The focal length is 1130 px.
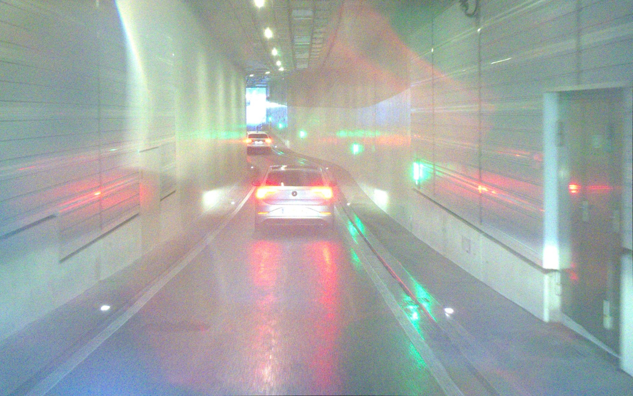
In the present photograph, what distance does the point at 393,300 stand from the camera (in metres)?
13.4

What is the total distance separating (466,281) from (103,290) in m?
4.81

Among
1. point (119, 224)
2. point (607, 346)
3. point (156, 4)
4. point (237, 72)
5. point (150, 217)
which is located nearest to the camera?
point (607, 346)

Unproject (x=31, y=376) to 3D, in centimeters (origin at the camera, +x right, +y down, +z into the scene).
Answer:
(-208, 133, 830)

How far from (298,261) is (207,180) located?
6.21 m

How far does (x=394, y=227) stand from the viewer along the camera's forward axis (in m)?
26.2

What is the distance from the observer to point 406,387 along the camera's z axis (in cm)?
798

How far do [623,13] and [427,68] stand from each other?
13.5 m

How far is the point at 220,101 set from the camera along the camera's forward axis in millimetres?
32711

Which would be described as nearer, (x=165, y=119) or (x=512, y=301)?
(x=512, y=301)

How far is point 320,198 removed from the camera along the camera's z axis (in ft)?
75.6

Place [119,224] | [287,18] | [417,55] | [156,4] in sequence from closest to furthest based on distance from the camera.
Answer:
[119,224] < [156,4] < [417,55] < [287,18]

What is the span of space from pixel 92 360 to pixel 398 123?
65.8 feet

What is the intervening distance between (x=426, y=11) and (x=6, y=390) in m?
15.4

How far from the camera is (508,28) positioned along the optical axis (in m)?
12.9

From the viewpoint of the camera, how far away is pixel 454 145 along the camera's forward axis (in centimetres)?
1784

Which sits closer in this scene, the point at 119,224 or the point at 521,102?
the point at 521,102

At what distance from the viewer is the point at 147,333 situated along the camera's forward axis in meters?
10.8

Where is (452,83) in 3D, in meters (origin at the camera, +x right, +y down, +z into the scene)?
(2.21, -1.75, 18.04)

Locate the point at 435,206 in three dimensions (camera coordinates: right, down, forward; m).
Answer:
(2.24, 0.23, 20.88)

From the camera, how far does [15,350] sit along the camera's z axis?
371 inches

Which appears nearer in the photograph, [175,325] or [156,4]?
[175,325]

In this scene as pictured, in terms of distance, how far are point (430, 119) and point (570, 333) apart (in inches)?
427
